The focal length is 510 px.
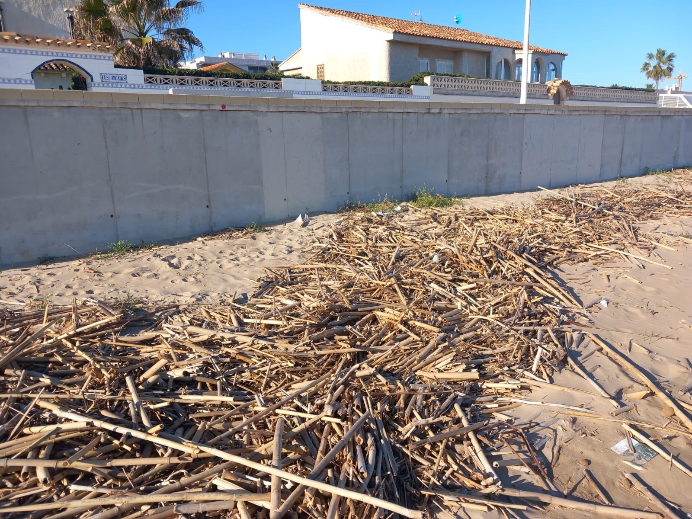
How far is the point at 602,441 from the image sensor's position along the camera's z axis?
3.73 metres

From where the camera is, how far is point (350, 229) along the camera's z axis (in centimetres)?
834

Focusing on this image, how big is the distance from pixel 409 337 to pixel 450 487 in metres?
1.65

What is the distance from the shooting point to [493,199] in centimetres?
1163

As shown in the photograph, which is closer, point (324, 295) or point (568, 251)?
point (324, 295)

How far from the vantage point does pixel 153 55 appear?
1762cm

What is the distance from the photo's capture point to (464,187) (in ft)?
39.2

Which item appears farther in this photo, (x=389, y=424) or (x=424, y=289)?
(x=424, y=289)

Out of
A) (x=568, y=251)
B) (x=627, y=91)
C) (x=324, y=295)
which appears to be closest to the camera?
(x=324, y=295)

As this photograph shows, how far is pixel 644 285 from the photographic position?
21.8ft

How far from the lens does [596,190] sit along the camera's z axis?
1249cm

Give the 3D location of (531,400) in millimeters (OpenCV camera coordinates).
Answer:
(1495, 1139, 4078)

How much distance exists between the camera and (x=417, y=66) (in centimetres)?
2500

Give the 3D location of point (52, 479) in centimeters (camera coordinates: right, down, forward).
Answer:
(-179, 134, 307)

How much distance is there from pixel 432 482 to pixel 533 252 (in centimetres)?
474

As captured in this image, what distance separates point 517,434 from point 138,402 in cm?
275

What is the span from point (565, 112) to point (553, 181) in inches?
71.2

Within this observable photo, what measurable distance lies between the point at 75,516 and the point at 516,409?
123 inches

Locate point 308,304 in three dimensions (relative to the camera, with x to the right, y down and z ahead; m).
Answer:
(-0.40, 0.48, 5.37)

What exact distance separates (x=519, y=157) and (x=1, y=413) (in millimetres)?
12085

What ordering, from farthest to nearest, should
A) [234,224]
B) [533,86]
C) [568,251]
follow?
[533,86], [234,224], [568,251]

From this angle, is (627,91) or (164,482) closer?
(164,482)

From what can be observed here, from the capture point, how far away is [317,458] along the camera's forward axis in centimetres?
326
